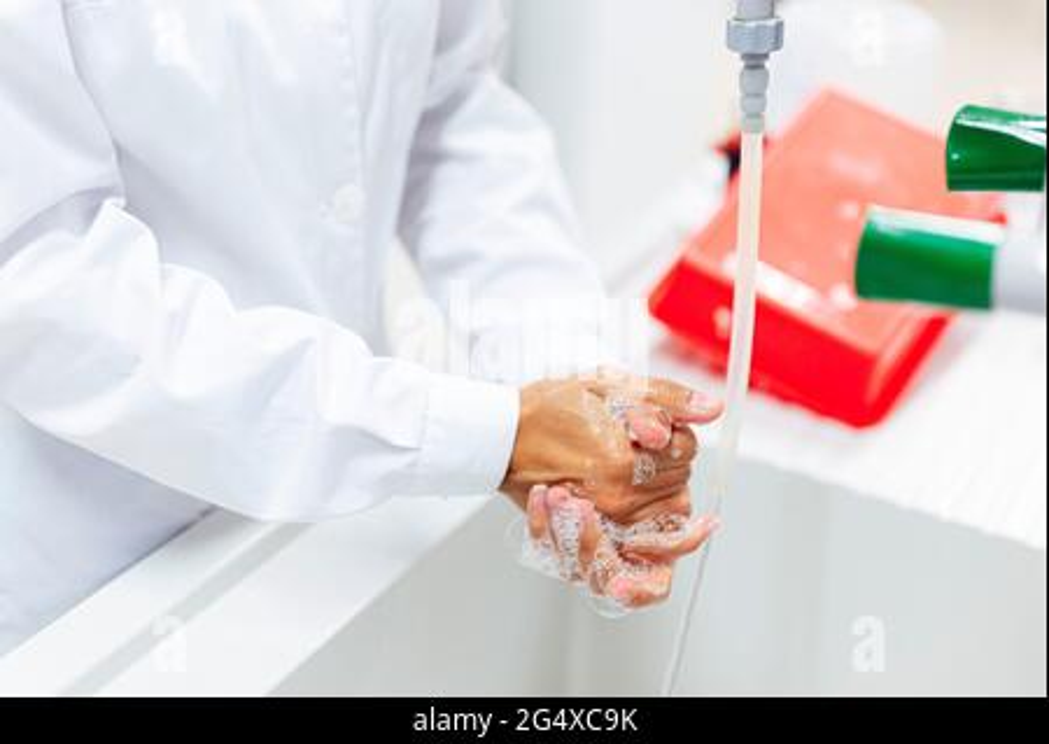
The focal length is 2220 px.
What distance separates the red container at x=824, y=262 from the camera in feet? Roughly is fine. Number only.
4
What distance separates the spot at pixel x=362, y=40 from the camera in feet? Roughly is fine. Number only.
3
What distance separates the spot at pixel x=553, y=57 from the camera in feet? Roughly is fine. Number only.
4
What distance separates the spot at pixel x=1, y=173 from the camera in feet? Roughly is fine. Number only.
3
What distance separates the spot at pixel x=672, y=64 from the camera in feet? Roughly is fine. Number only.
5
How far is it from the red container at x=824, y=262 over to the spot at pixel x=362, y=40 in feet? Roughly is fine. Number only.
1
